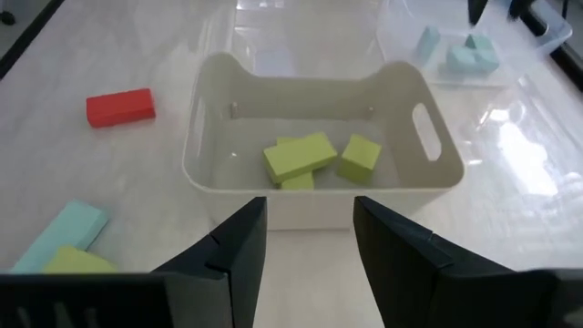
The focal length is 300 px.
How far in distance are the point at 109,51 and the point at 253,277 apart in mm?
387

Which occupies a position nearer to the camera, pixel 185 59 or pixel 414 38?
pixel 185 59

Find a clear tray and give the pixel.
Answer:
(545, 38)

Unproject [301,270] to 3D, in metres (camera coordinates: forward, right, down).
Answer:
(0.234, 0.009, 0.086)

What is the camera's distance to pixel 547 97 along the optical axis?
392 mm

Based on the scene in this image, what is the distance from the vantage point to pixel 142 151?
0.926 ft

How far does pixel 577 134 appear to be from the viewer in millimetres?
356

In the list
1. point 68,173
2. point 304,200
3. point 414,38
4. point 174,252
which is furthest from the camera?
point 414,38

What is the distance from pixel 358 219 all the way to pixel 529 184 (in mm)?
301

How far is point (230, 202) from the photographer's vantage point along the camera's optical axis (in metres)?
0.190

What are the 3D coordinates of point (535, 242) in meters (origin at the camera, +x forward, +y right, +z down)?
(0.267, 0.225, 0.075)

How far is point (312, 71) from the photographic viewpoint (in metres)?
0.376

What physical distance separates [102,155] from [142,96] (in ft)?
0.234

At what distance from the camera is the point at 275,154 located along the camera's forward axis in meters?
0.258

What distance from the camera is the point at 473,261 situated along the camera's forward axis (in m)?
0.062

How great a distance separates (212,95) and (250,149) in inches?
2.47

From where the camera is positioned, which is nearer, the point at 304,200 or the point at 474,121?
the point at 304,200

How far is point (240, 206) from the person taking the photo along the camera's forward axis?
0.196 metres
